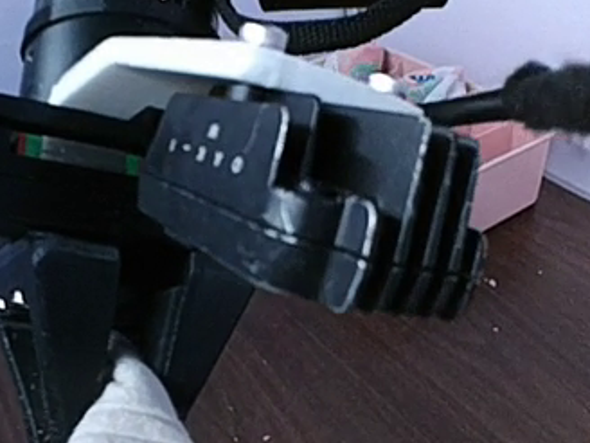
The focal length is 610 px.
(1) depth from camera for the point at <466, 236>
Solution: 7.8 cm, roughly.
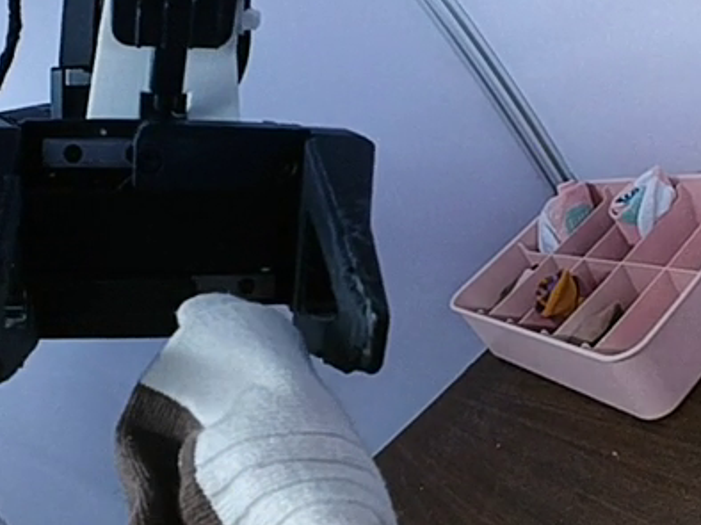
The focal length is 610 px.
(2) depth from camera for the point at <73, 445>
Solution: 61.3 cm, roughly.
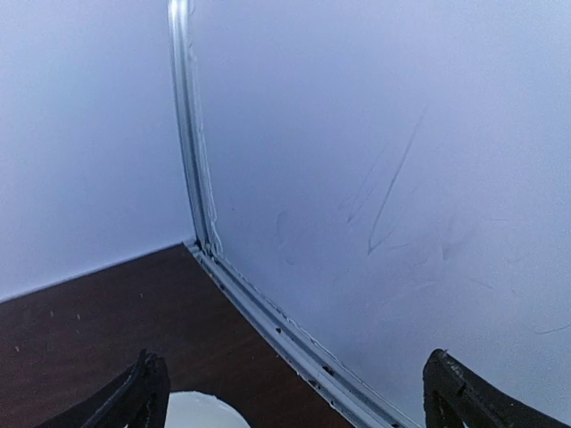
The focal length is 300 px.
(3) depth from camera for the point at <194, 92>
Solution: 49.1 cm, roughly.
